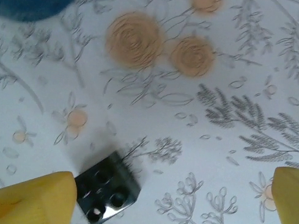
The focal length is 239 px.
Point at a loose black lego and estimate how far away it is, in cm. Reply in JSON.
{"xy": [107, 188], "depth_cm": 13.9}
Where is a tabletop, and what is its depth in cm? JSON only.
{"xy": [246, 69], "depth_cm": 15.9}
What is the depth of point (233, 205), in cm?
15.6
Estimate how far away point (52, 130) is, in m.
0.16
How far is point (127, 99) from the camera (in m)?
0.16
